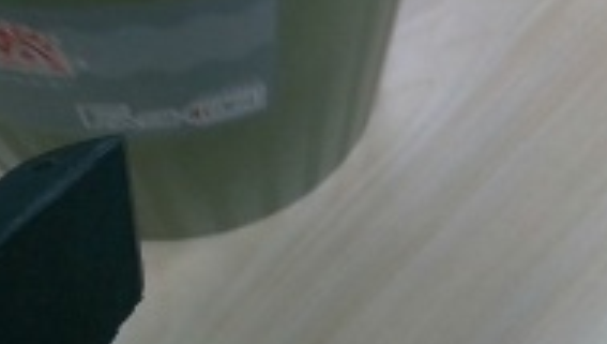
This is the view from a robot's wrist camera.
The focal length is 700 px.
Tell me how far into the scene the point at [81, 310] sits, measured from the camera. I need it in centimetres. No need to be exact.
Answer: 8
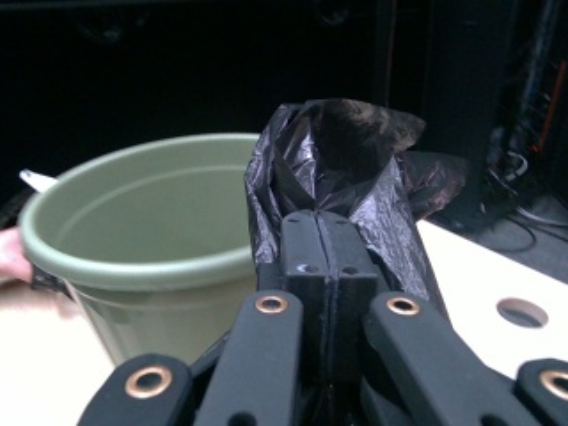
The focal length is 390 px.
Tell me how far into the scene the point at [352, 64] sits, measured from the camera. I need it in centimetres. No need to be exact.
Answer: 158
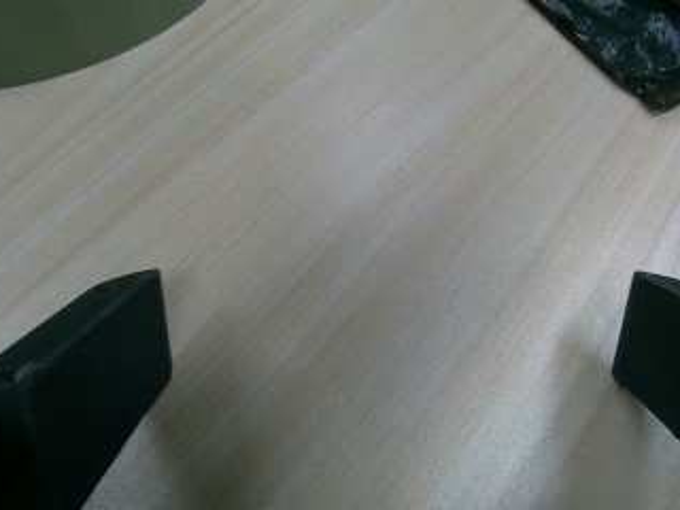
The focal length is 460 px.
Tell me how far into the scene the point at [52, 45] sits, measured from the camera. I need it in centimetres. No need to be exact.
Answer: 13
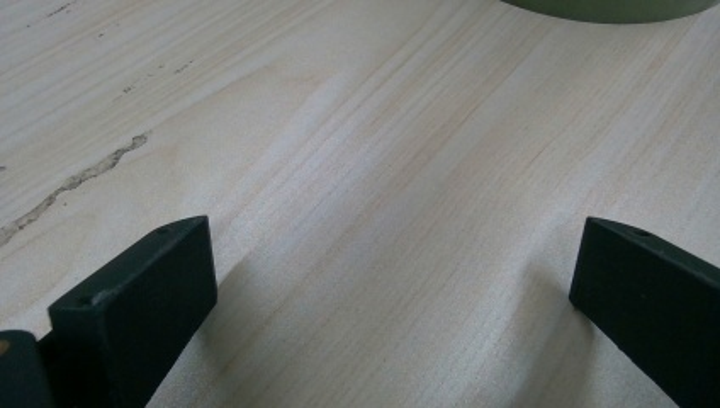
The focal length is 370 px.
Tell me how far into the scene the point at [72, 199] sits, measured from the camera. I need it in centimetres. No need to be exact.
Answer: 11
